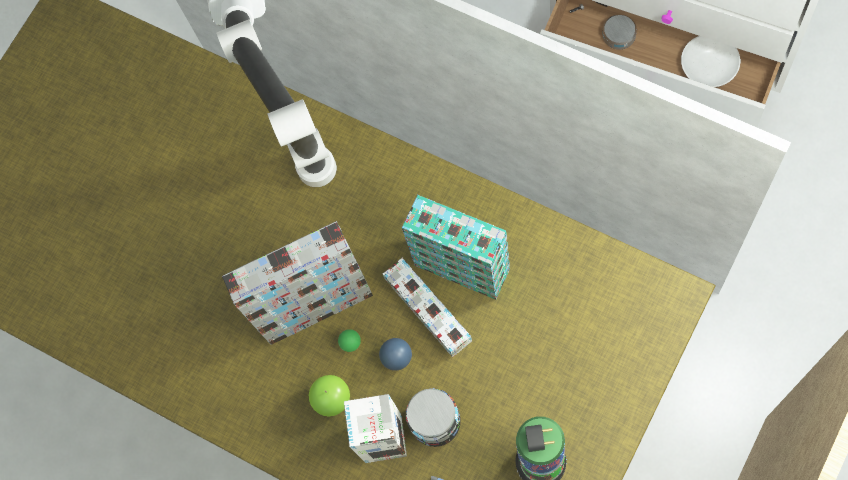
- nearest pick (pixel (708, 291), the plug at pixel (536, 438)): plug at pixel (536, 438)
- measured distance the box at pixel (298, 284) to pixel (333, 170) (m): 0.35
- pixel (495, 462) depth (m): 2.22
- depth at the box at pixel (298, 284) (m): 2.10
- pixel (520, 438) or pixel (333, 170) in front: pixel (520, 438)
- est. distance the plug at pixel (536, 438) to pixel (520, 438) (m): 0.03
